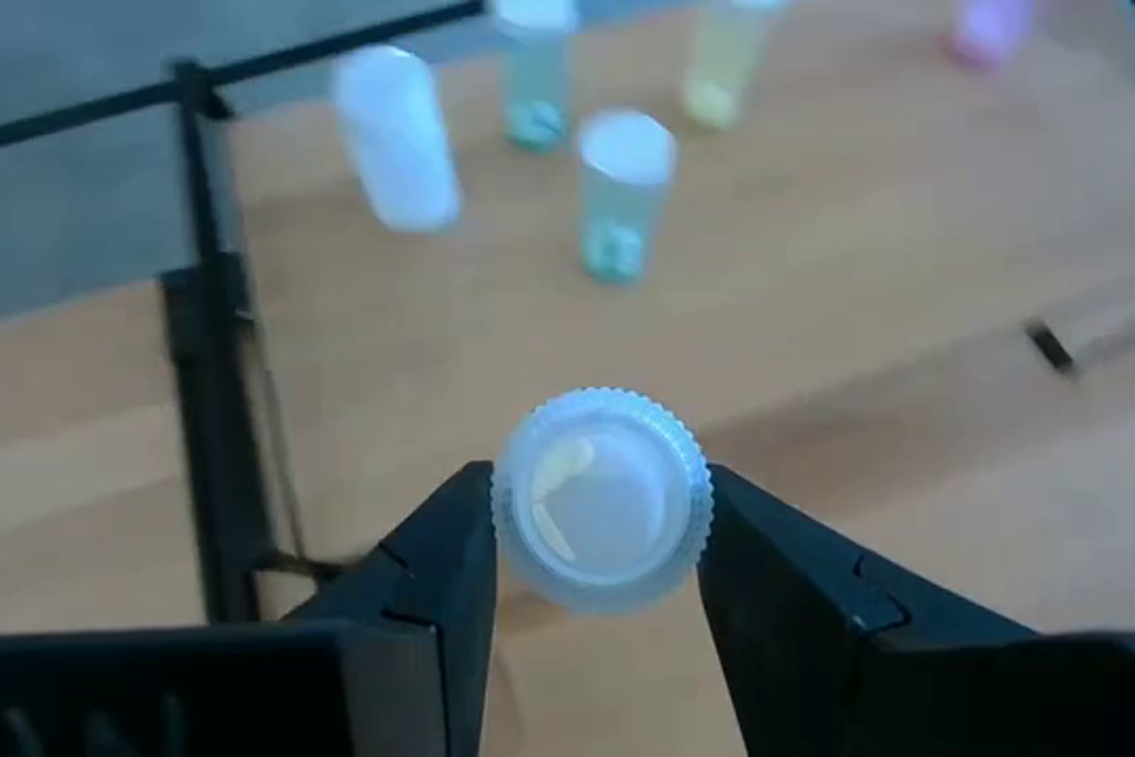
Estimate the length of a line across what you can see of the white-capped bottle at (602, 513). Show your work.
Actual size ≈ 3.1 cm
Opposite edges: (602, 387), (602, 612)
Apparent size = 612 - 387 = 225 px
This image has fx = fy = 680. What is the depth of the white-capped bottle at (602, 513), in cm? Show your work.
Distance from the camera = focal length × actual size / apparent size = 680 × 3.1 / 225 = 9.4 cm
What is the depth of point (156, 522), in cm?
36.7
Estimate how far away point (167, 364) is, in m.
0.408
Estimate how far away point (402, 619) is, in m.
0.062
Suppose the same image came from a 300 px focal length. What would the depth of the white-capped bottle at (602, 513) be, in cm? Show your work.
Distance from the camera = focal length × actual size / apparent size = 300 × 3.1 / 225 = 4.1 cm
